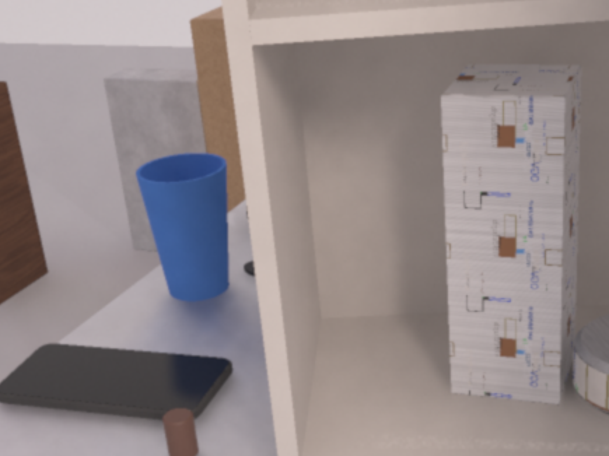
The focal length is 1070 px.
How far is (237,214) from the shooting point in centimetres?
102.8

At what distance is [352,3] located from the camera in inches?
20.72

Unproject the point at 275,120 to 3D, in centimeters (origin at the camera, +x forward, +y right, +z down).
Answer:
(58.5, -1.6, -5.8)

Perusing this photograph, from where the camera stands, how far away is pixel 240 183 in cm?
296.3

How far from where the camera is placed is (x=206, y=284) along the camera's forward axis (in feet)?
2.800

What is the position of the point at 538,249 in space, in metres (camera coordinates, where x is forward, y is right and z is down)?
(0.612, 0.134, 0.012)

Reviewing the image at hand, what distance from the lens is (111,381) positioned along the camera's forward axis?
73.3cm

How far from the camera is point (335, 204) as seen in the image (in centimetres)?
74.9

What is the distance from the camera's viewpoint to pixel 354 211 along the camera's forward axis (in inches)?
29.53

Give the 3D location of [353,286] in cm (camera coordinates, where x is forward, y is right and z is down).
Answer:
(77.2, 3.6, 4.2)

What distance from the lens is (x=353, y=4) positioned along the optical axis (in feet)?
1.715

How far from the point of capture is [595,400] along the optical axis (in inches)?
24.84
